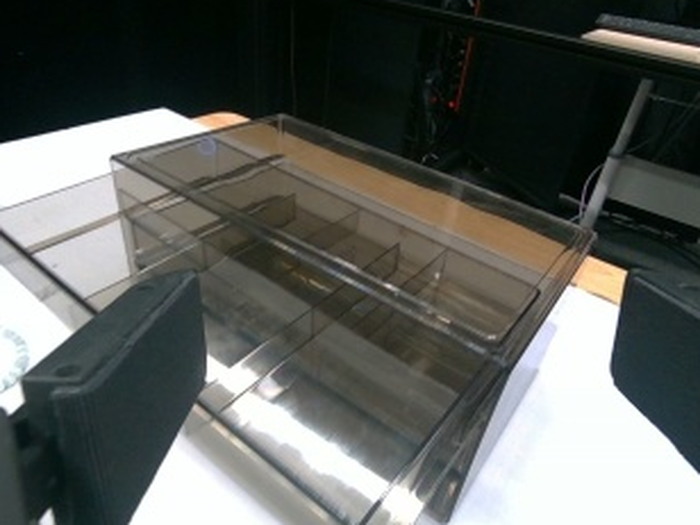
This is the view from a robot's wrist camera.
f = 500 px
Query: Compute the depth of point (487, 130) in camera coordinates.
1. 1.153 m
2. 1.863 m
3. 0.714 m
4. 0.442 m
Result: 2
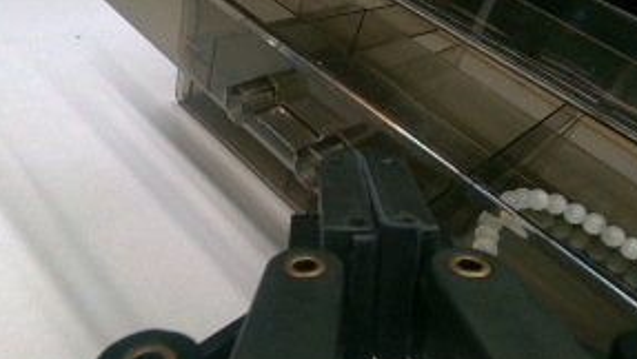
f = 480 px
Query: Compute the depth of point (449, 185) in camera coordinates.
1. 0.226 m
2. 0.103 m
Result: 2
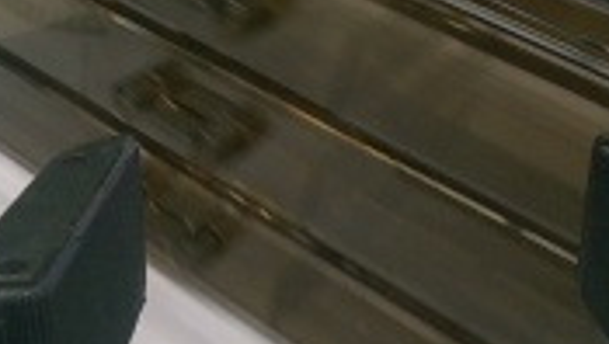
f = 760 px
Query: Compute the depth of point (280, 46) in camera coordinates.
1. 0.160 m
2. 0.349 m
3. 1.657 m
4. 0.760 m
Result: 1
